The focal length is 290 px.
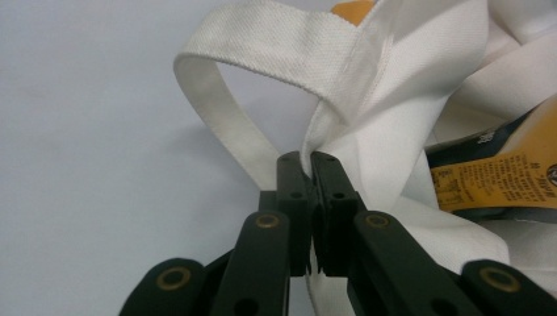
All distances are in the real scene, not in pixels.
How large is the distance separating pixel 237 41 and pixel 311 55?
2.2 cm

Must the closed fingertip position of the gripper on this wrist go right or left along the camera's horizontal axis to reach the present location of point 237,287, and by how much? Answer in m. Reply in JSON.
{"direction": "left", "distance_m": 0.017}

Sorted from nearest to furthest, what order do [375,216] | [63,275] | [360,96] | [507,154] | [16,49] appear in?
[375,216] < [360,96] < [507,154] < [63,275] < [16,49]

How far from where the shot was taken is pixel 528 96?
0.17 metres

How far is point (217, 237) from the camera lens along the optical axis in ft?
0.60

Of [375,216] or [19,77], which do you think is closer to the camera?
[375,216]

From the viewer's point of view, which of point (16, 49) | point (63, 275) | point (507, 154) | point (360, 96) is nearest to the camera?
point (360, 96)

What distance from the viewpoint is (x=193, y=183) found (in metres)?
0.19

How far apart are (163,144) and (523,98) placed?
0.23 meters

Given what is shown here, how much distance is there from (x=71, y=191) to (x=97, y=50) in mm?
96

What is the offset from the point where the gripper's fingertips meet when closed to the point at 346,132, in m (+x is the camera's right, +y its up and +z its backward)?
(0.020, 0.019, -0.011)

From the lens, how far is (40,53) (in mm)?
186

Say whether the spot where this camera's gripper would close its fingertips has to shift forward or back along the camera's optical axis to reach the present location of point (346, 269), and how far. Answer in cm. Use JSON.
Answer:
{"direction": "back", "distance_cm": 3.4}

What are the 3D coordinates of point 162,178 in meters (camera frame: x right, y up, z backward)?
(-0.075, -0.013, -0.183)

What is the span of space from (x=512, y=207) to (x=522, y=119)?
40mm

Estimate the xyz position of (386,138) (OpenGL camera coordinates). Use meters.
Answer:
(0.053, 0.009, -0.139)

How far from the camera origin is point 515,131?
12.5 cm

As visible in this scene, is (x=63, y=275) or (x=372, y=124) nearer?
(x=372, y=124)

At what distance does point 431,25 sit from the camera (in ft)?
0.36

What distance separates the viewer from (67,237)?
0.17 m

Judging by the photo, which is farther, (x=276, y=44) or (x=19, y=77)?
(x=19, y=77)

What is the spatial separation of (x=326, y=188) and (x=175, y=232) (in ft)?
0.42

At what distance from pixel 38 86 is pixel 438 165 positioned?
0.829ft

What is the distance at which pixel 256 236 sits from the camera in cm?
6.7

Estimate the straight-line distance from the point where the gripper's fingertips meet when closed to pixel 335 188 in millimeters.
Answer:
31

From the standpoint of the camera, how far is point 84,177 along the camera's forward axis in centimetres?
17.4

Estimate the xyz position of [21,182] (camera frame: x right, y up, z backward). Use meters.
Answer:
(-0.151, -0.014, -0.166)
